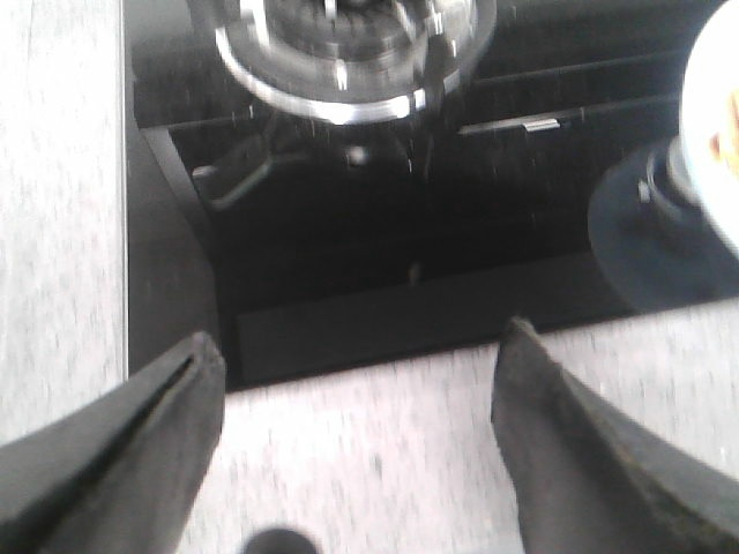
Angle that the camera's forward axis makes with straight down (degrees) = 25°
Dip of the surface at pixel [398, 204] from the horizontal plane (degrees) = 1°
